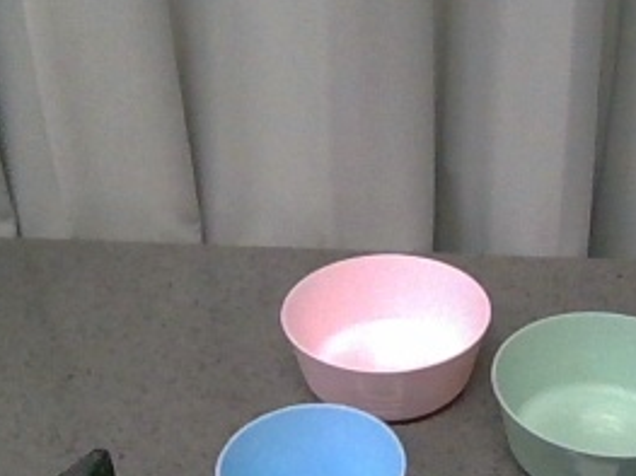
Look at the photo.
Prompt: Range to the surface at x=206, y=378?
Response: About 0.567 m

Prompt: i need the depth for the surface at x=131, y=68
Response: About 0.635 m

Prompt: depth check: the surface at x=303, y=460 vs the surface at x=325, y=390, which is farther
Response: The surface at x=325, y=390

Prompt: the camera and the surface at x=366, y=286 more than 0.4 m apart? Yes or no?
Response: Yes

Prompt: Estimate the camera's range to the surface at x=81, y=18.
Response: About 0.615 m

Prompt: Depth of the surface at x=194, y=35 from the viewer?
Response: About 0.643 m

